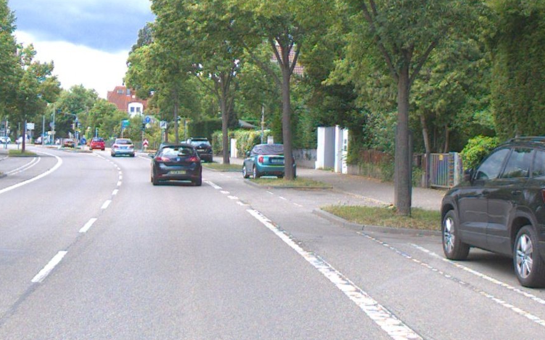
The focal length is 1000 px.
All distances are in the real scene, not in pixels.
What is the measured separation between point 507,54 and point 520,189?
1176cm

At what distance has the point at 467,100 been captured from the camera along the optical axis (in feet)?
104

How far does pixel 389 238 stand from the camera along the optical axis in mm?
16496

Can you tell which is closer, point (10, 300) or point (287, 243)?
point (10, 300)

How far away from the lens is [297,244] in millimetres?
15400

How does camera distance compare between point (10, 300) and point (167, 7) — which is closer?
point (10, 300)

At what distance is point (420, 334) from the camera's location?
27.3 feet

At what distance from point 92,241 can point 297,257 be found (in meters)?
3.43

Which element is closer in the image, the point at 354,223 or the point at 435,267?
the point at 435,267

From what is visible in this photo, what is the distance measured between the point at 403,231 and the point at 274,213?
4949mm

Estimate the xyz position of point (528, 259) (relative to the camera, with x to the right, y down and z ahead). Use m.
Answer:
(2.83, 0.94, 11.33)

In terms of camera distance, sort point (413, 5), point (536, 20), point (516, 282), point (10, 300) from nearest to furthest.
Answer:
1. point (10, 300)
2. point (516, 282)
3. point (413, 5)
4. point (536, 20)

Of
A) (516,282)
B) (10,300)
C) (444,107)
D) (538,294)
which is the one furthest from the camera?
(444,107)

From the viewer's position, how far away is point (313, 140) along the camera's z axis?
2024 inches

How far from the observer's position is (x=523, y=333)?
8372mm

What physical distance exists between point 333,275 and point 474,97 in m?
20.9

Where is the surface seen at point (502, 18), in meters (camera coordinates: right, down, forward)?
(4.33, -2.73, 19.10)

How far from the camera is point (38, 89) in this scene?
257ft

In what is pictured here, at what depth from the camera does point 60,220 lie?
18803mm

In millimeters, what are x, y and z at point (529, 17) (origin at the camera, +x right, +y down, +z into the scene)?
(5506, -3128, 21761)

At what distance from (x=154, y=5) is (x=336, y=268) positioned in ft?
82.5

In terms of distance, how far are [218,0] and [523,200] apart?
950 inches

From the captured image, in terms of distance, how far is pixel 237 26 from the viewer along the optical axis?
37.6m
